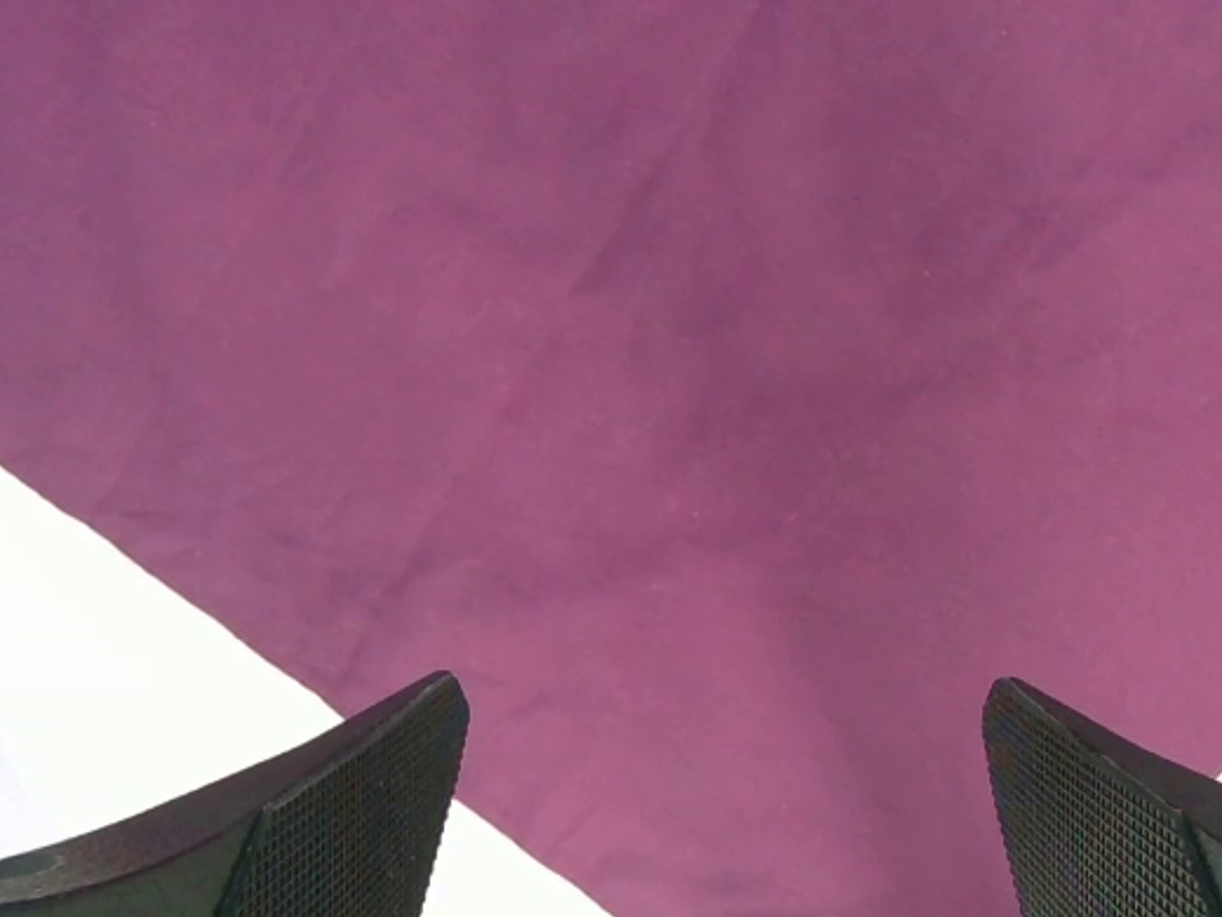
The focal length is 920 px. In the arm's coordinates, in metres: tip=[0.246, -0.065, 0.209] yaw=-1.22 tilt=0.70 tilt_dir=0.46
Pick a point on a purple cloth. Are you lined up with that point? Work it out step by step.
Purple cloth: pixel (732, 382)
Going straight down, the gripper lands at: (778, 537)
Offset right in the image ≈ -0.018 m
Offset up in the image ≈ 0.057 m
Image right, in the arm's axes = (cos(yaw), sin(yaw)) = (cos(-1.22), sin(-1.22)) = (0.344, -0.939)
Image up, in the arm's axes = (-sin(yaw), cos(yaw)) = (0.939, 0.344)
Move = offset right × image right + offset up × image up = -0.018 × (0.344, -0.939) + 0.057 × (0.939, 0.344) = (0.047, 0.037) m
Goal = tip + move = (0.246, -0.065) + (0.047, 0.037) = (0.293, -0.028) m
Distance to move = √(0.047² + 0.037²) = 0.060 m
Lined up (within 0.02 m)? 0.060 ≥ 0.02, so no
